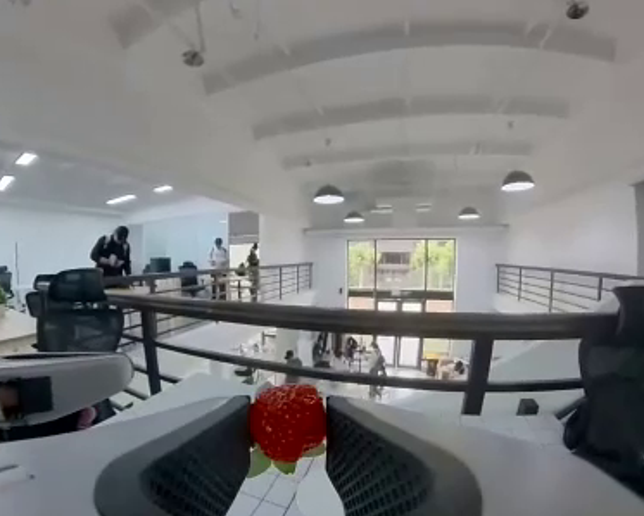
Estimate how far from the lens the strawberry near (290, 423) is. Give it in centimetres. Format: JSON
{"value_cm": 9.5}
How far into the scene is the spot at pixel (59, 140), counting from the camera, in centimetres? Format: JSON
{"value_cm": 156.3}
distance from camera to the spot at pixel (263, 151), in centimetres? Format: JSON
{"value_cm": 518.0}
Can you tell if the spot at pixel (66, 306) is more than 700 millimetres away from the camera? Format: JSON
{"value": true}
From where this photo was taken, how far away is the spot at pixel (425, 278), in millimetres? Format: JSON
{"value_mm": 6569}
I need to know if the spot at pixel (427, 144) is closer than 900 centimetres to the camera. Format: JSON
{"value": true}
